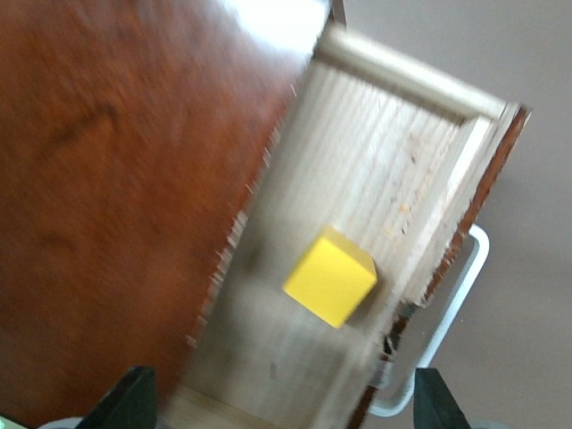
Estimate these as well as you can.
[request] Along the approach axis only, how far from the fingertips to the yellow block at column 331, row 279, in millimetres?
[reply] 145 millimetres or so.
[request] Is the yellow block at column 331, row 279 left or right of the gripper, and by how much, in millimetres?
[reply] Something like 22 millimetres to the right.
